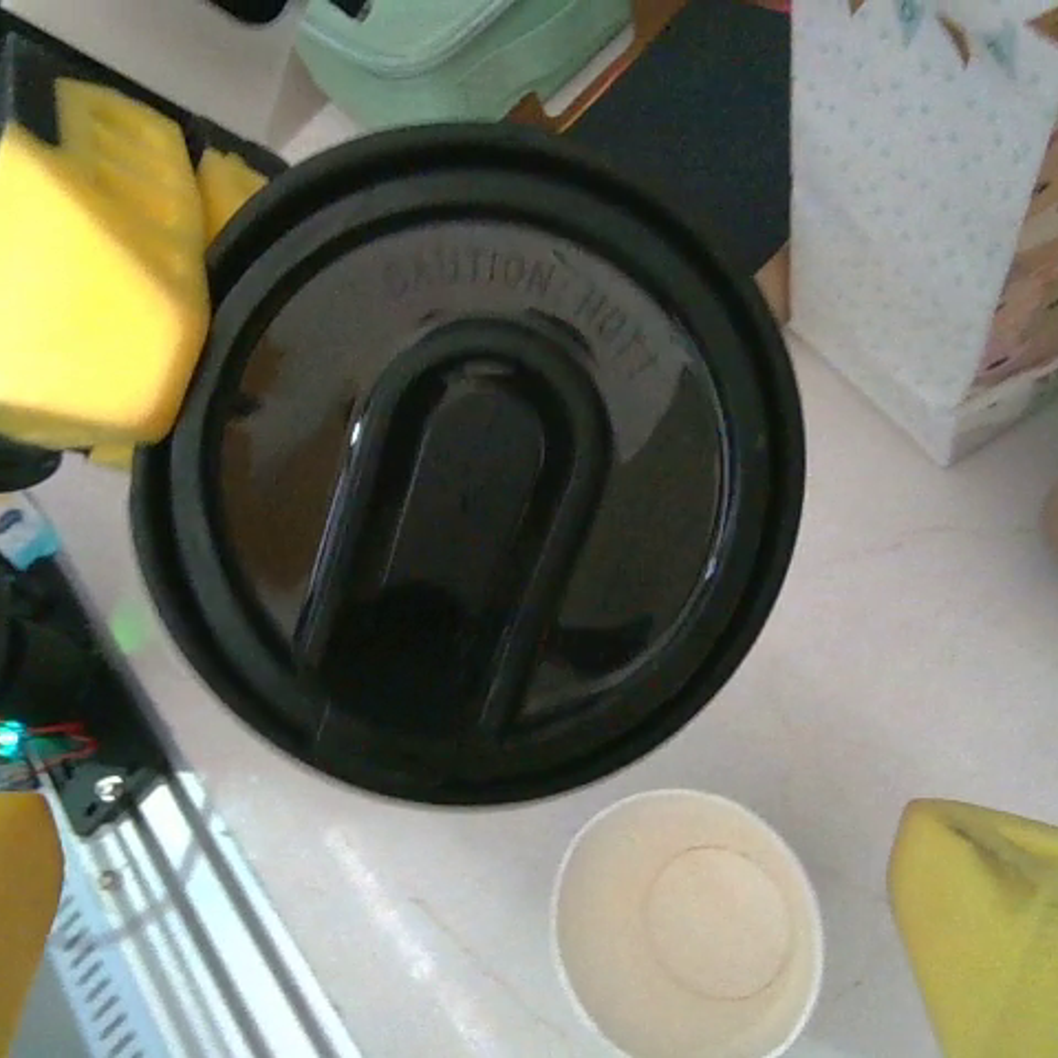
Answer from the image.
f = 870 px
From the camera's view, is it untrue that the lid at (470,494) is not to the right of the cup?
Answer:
no
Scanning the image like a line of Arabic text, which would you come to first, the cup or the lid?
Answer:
the cup
